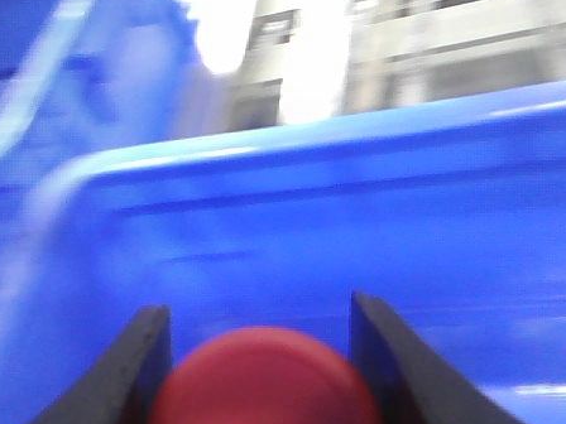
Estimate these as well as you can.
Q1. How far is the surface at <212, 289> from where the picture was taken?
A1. 36.4 centimetres

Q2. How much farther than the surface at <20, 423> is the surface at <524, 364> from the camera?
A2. 7.8 centimetres

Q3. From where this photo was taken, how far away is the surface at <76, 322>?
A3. 28.8 centimetres

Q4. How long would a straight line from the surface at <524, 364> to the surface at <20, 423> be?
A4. 24.2 centimetres

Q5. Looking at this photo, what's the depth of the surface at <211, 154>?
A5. 27.2 centimetres

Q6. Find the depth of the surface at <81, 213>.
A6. 29.4 centimetres

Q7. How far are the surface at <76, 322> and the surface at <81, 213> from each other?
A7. 5.1 centimetres

